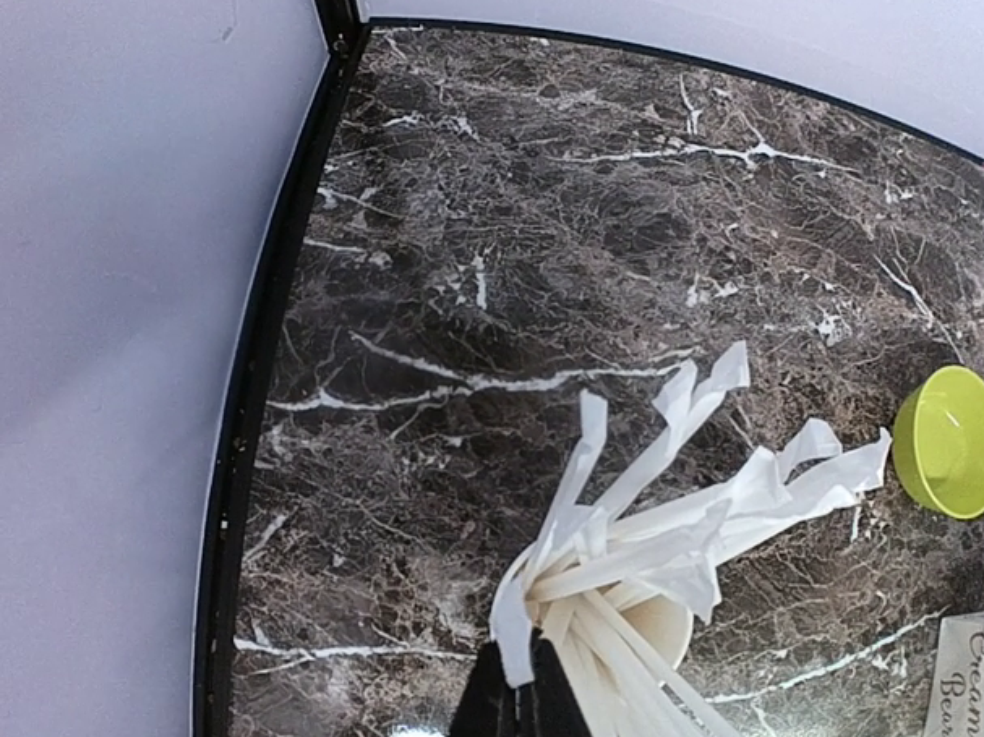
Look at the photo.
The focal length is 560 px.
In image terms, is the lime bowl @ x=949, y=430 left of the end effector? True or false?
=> false
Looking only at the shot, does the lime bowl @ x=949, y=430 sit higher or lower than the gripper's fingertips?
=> The lime bowl @ x=949, y=430 is higher in the shot.
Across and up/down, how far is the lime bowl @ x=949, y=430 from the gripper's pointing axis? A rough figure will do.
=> Go 14 inches to the right and 4 inches down.
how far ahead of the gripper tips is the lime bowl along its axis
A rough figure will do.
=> The lime bowl is 9 inches ahead.
